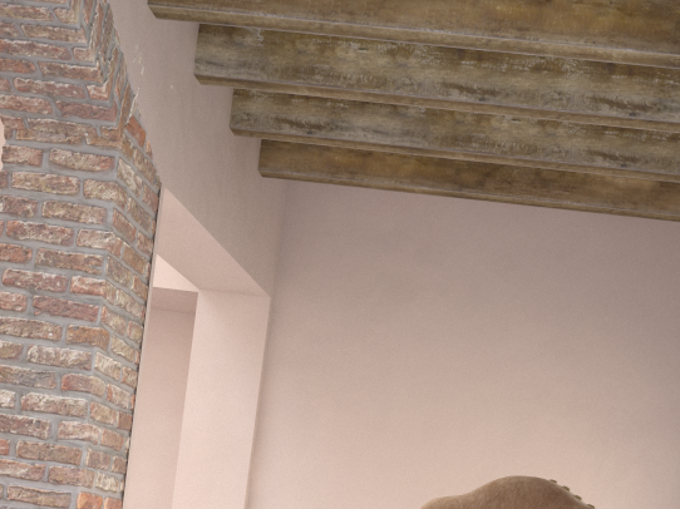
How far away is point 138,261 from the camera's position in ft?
13.8

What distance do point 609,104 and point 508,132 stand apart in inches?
25.9

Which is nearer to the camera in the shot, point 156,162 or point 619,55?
point 619,55

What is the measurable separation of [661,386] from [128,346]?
293cm

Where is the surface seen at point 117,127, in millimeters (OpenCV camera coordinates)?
(-705, -377, 3963)

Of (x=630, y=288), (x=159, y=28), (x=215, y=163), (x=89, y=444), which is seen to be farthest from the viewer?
(x=630, y=288)

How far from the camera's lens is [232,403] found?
19.8 ft

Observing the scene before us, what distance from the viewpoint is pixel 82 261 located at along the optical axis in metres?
3.92

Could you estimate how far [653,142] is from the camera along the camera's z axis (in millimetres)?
4914

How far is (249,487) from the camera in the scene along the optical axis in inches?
235

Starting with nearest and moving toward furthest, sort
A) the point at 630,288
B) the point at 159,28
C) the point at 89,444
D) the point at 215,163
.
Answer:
the point at 89,444 < the point at 159,28 < the point at 215,163 < the point at 630,288

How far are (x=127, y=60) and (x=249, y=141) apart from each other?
154 cm

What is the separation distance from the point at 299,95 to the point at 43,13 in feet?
5.58

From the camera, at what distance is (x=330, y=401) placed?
19.8 ft

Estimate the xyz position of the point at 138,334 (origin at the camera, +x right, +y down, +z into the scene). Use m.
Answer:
(-0.72, 0.28, 4.23)

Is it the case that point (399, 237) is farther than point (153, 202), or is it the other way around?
point (399, 237)

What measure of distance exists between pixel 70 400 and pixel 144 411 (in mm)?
3120

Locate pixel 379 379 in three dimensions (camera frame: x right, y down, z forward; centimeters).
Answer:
(20, 63, 604)

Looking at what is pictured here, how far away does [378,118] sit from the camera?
16.8 ft

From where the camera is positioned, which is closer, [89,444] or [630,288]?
[89,444]

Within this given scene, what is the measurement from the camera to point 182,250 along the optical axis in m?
5.39

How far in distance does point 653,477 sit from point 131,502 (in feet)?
10.1

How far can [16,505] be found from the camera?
12.4 ft
